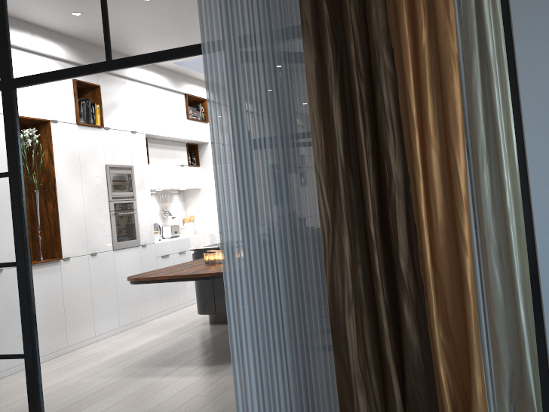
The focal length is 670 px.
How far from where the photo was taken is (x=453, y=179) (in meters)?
2.68

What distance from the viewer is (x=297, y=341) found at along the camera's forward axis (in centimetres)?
300

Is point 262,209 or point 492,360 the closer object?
point 492,360

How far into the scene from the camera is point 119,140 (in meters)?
8.14

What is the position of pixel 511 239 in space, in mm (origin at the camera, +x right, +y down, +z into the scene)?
(927, 131, 2608)

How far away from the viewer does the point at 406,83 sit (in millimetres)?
2733

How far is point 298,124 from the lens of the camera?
9.85ft

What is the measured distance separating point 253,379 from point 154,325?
5191 millimetres

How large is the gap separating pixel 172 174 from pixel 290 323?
7.01m

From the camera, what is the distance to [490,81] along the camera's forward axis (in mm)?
2641

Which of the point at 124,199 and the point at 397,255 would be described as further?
the point at 124,199

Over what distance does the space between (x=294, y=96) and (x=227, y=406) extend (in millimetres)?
2361

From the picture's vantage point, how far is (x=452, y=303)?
2732 millimetres

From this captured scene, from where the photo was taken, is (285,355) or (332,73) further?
(285,355)

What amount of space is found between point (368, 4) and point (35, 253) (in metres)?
5.26

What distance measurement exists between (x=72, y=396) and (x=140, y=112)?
4.45m

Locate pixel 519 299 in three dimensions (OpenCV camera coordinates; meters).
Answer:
(0.95, 0.36, 2.60)

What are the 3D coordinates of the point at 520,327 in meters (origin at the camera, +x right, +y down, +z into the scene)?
(0.96, 0.47, 2.60)

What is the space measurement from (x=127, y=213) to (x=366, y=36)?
5738 millimetres

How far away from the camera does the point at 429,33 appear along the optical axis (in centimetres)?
275

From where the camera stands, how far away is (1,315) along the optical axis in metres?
3.88

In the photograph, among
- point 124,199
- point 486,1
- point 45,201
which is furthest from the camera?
point 124,199

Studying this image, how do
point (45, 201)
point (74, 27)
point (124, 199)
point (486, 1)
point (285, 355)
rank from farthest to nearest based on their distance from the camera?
point (124, 199), point (45, 201), point (74, 27), point (285, 355), point (486, 1)
